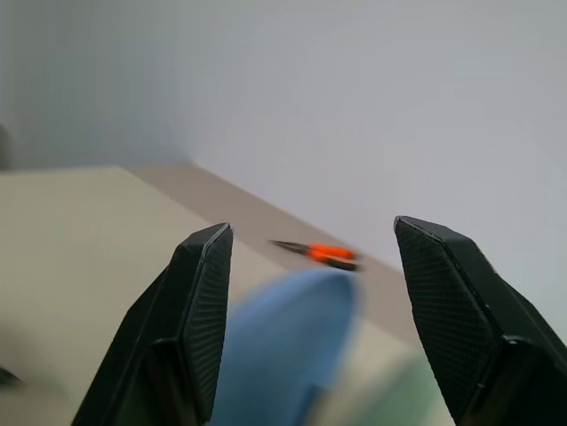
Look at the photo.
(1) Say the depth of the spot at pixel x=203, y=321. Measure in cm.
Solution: 6.8
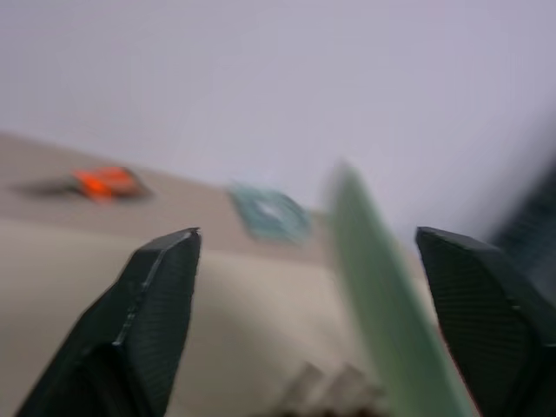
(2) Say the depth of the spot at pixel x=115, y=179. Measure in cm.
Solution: 49.1
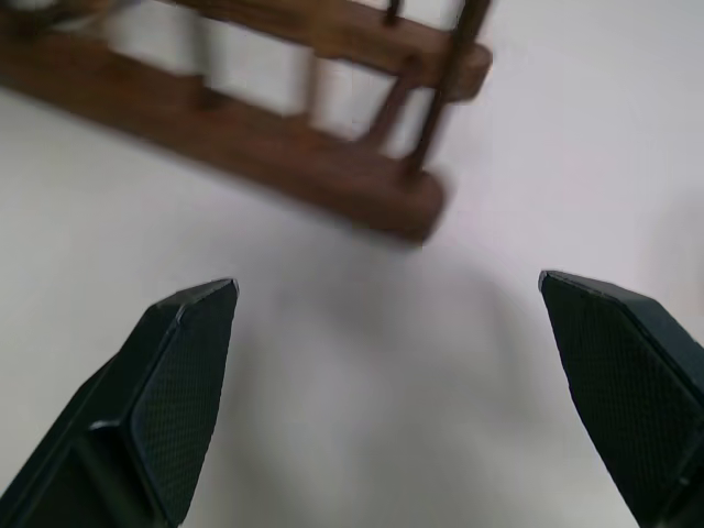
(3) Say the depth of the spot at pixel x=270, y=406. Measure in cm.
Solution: 10.7
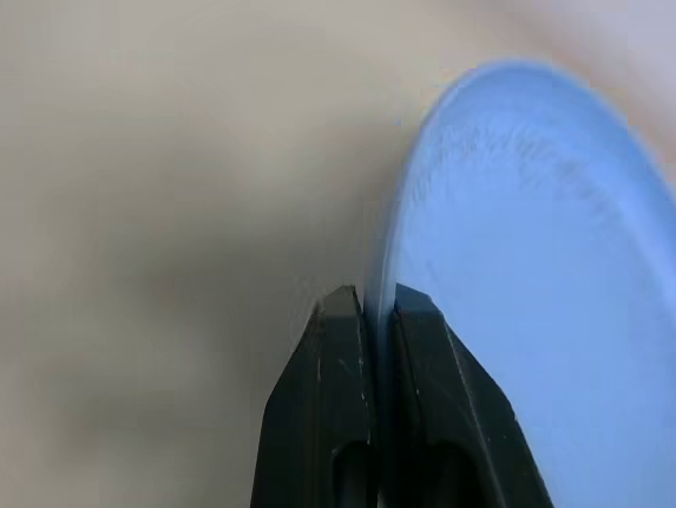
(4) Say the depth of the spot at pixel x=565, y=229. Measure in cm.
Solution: 17.5
